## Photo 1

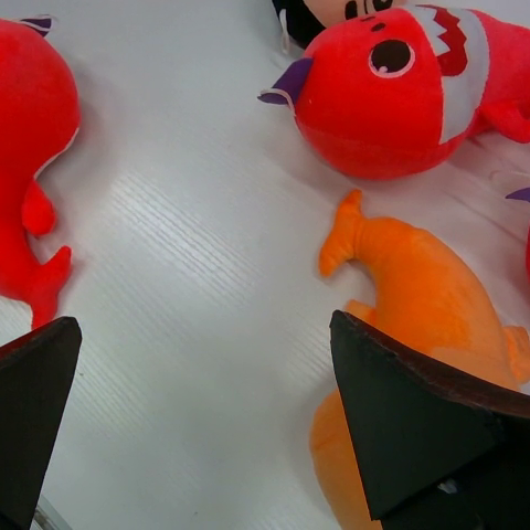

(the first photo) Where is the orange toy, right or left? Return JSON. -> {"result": "right"}
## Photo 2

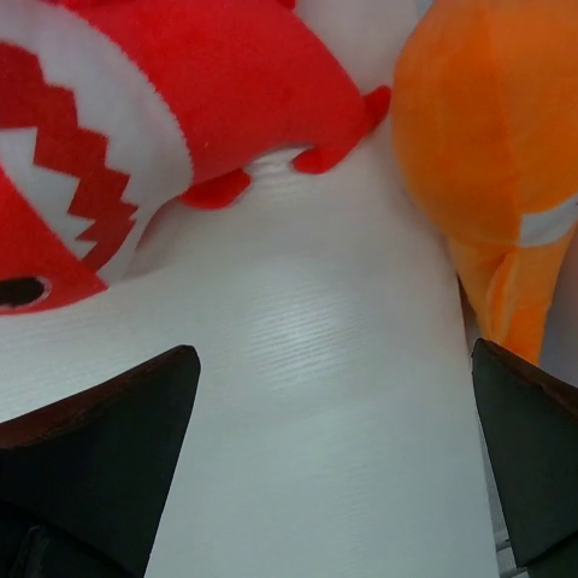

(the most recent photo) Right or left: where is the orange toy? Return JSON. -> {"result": "right"}
